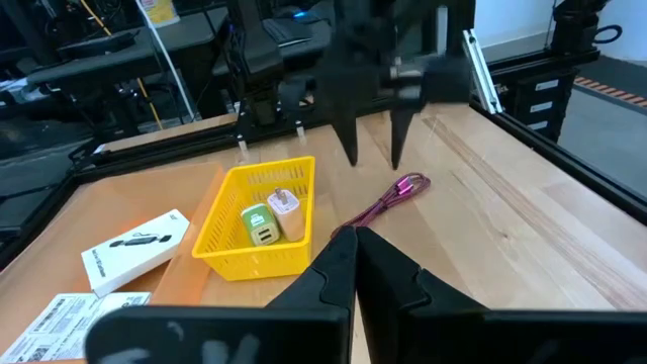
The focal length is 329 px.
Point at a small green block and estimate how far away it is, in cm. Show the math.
Location: (259, 224)
Endpoints: (247, 230), (275, 218)
Size in pixels = √((275 - 247)² + (230 - 218)²) = 30 px
Physical size ≈ 3.3 cm
Distance = focal length · physical size / size in pixels = 329 · 3.3 / 30 = 36.2 cm
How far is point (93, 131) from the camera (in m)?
2.666
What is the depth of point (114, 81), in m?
0.821
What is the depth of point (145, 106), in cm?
237.8
